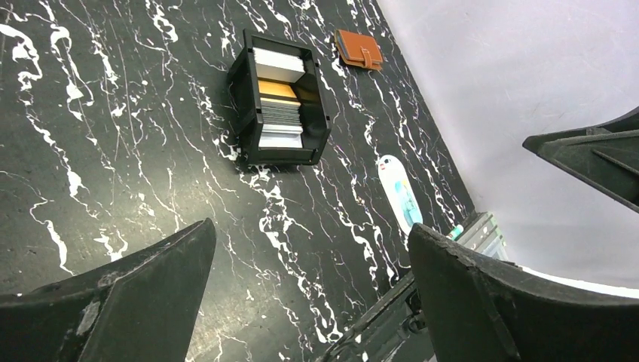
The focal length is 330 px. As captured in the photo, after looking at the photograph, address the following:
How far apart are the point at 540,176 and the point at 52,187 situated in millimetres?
849

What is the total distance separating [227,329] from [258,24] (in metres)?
0.48

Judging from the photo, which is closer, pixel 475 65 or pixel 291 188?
pixel 291 188

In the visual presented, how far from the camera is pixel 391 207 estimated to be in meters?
0.63

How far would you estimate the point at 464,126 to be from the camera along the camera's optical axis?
777 mm

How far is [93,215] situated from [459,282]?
38.9cm

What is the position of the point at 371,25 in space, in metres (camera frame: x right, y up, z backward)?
(0.133, 0.367, -0.749)

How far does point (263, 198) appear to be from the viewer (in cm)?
48.0

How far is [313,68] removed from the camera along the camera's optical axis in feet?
1.65

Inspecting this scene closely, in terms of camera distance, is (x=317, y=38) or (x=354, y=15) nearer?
(x=317, y=38)

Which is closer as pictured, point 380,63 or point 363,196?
point 363,196

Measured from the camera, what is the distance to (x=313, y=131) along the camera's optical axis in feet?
1.67

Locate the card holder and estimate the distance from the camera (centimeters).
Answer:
(359, 48), 67.0 centimeters

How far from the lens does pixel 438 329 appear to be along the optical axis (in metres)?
0.11

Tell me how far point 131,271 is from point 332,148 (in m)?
0.51

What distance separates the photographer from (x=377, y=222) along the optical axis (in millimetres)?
598

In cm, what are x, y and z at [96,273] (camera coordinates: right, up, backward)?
(-5.7, -2.3, -8.4)

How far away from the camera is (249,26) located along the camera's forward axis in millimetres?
549
